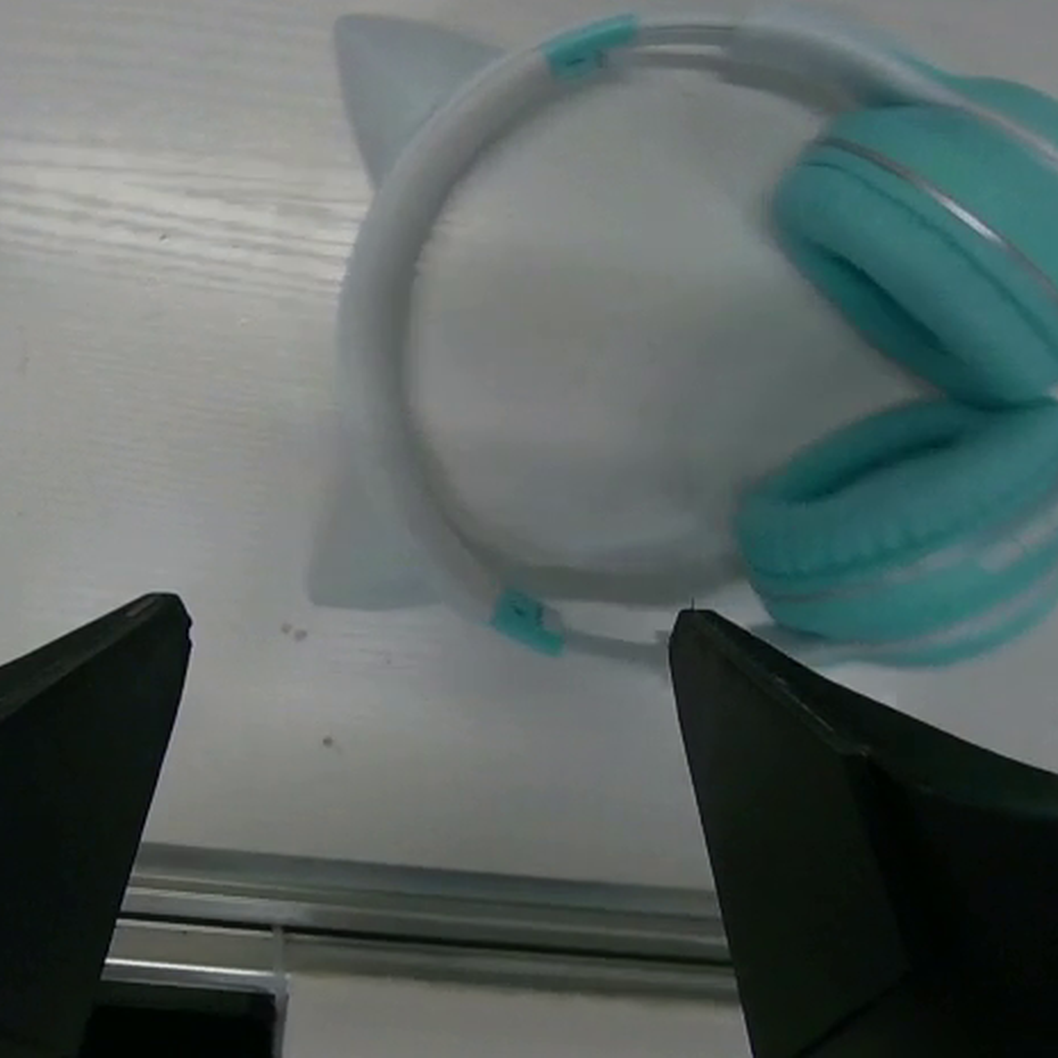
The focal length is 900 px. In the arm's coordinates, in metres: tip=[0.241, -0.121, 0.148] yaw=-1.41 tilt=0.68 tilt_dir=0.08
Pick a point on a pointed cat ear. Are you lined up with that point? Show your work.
Pointed cat ear: at (401, 67)
Going straight down, the gripper lands at: (414, 485)
Gap right in the picture ≈ -0.003 m
Gap up in the picture ≈ 0.120 m
Picture right, in the arm's axes = (cos(yaw), sin(yaw)) = (cos(-1.41), sin(-1.41)) = (0.160, -0.987)
Picture up, in the arm's axes = (-sin(yaw), cos(yaw)) = (0.987, 0.160)
Move = gap right × picture right + gap up × picture up = -0.003 × (0.160, -0.987) + 0.120 × (0.987, 0.160) = (0.118, 0.022) m
New position = tip + move = (0.241, -0.121) + (0.118, 0.022) = (0.359, -0.099) m
Length of the move = √(0.118² + 0.022²) = 0.120 m
Lined up (within 0.02 m)? 0.120 ≥ 0.02, so no
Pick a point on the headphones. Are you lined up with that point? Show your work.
Headphones: at (963, 215)
Going straight down, the gripper lands at: (414, 485)
Gap right in the picture ≈ 0.121 m
Gap up in the picture ≈ 0.074 m
Picture right, in the arm's axes = (cos(yaw), sin(yaw)) = (cos(-1.41), sin(-1.41)) = (0.160, -0.987)
Picture up, in the arm's axes = (-sin(yaw), cos(yaw)) = (0.987, 0.160)
Move = gap right × picture right + gap up × picture up = 0.121 × (0.160, -0.987) + 0.074 × (0.987, 0.160) = (0.092, -0.108) m
New position = tip + move = (0.241, -0.121) + (0.092, -0.108) = (0.333, -0.229) m
Length of the move = √(0.092² + (-0.108)²) = 0.142 m
Lined up (within 0.02 m)? 0.142 ≥ 0.02, so no
